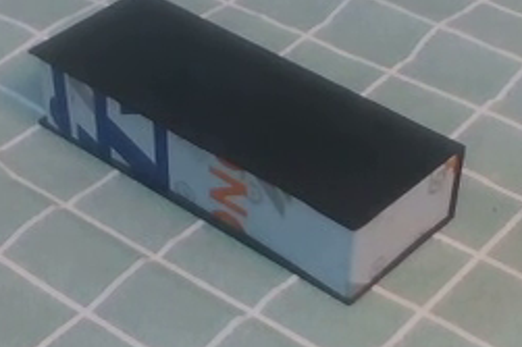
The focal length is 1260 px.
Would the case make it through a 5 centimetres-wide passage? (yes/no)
No
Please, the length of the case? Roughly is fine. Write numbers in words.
Nineteen centimetres
